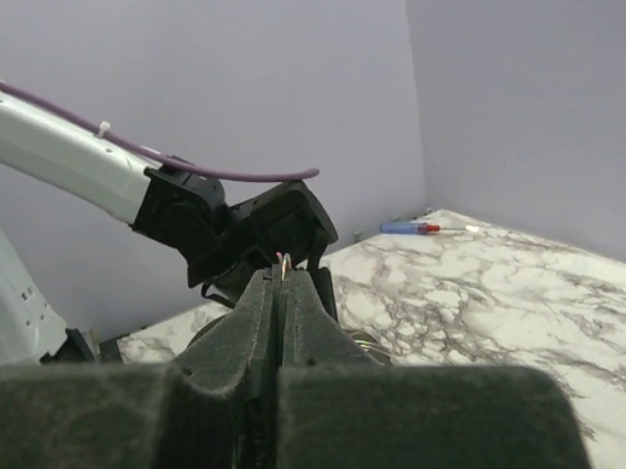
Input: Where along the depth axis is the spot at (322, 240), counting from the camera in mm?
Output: Roughly 426 mm.
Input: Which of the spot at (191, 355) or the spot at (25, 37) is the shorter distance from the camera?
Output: The spot at (191, 355).
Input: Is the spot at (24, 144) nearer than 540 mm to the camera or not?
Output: Yes.
